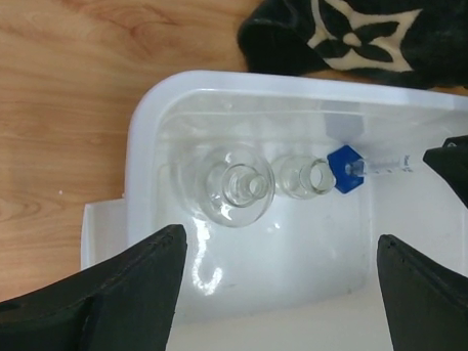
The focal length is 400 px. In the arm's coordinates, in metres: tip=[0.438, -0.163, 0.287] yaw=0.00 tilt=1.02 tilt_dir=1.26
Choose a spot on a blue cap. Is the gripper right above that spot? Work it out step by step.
Blue cap: at (344, 156)
Spot straight below the gripper: (159, 225)
Error right in the picture: about 0.212 m
Error up in the picture: about 0.086 m
Picture right, in the arm's axes = (cos(yaw), sin(yaw)) = (cos(0.00), sin(0.00)) = (1.000, 0.000)
Picture up, in the arm's axes = (-sin(yaw), cos(yaw)) = (0.000, 1.000)
Move = error right * picture right + error up * picture up = 0.212 * (1.000, 0.000) + 0.086 * (0.000, 1.000) = (0.212, 0.086) m
Target = tip + move = (0.438, -0.163) + (0.212, 0.086) = (0.650, -0.077) m
Length of the move = sqrt(0.212^2 + 0.086^2) = 0.229 m
Lined up (within 0.02 m)? 0.229 >= 0.02, so no
